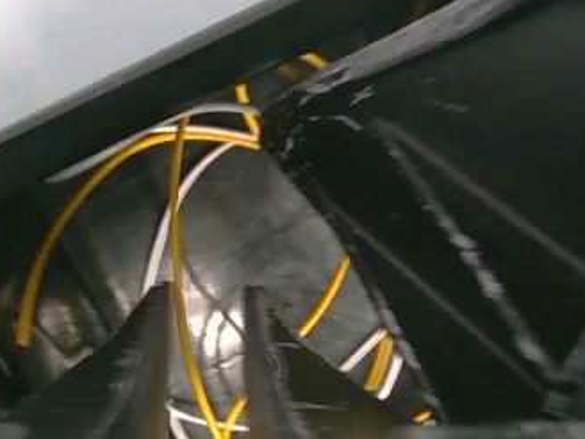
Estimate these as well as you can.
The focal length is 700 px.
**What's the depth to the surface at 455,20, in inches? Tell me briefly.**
Relative to the camera, the surface at 455,20 sits at a depth of 3.7 in.

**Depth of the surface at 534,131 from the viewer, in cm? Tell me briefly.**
The distance between the lens and the surface at 534,131 is 8.7 cm.

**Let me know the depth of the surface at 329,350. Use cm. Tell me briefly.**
The camera is separated from the surface at 329,350 by 21.7 cm.

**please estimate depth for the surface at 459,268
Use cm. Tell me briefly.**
The range from the camera to the surface at 459,268 is 10.3 cm.

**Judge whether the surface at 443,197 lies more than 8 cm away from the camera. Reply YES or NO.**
YES

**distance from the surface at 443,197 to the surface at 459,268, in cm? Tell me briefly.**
A string stretched from the surface at 443,197 to the surface at 459,268 would measure 1.1 cm.

